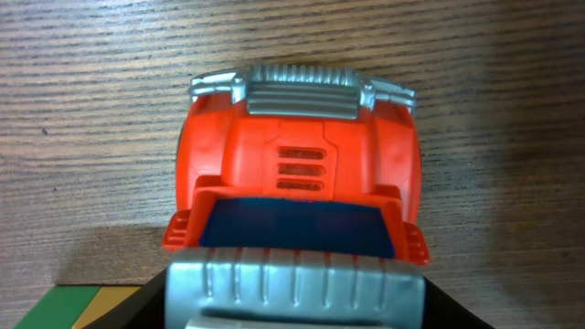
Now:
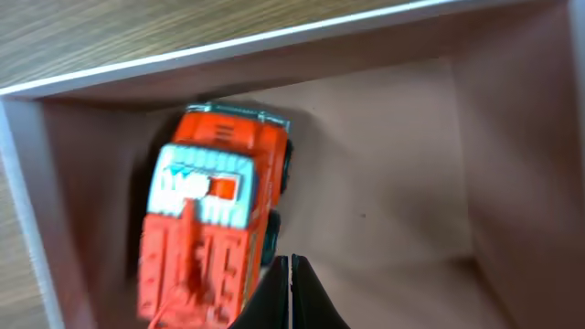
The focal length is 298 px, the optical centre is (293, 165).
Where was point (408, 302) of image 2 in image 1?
out of view
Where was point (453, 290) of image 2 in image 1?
out of view
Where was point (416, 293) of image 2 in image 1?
out of view
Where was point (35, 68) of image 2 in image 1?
out of view
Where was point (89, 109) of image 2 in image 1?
out of view
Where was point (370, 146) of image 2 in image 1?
out of view
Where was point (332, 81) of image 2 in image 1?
out of view
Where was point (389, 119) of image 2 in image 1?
out of view
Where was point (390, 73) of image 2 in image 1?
out of view
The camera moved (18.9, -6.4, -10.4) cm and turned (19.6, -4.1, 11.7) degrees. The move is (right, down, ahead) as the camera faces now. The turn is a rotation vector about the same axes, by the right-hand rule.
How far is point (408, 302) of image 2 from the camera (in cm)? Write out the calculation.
Match in image 1: out of view, so can't triangulate
Depth ~ 18.9 cm
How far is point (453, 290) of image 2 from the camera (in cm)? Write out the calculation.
Match in image 1: out of view, so can't triangulate
Depth ~ 18.7 cm
